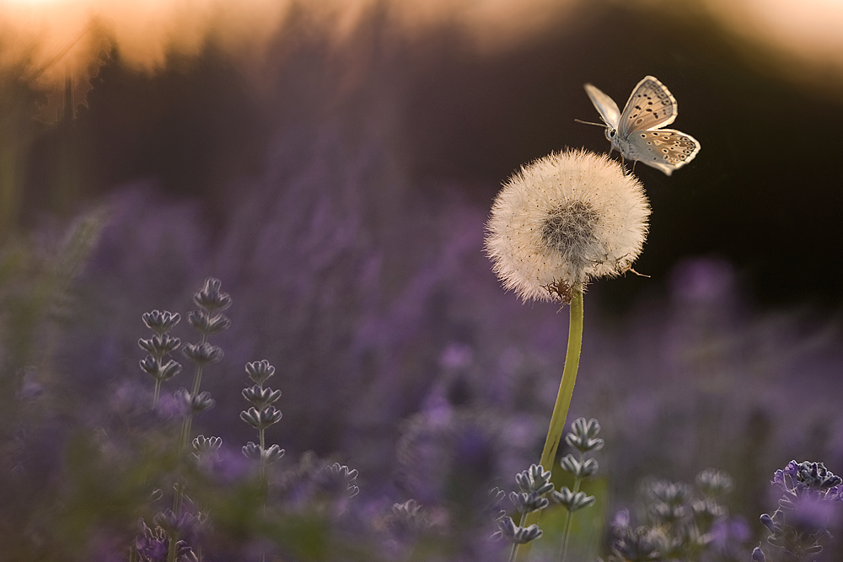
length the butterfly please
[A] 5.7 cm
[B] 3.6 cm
B

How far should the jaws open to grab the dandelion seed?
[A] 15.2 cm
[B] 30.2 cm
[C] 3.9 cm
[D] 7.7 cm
C

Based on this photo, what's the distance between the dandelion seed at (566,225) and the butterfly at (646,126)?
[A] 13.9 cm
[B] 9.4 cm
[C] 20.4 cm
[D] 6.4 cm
D

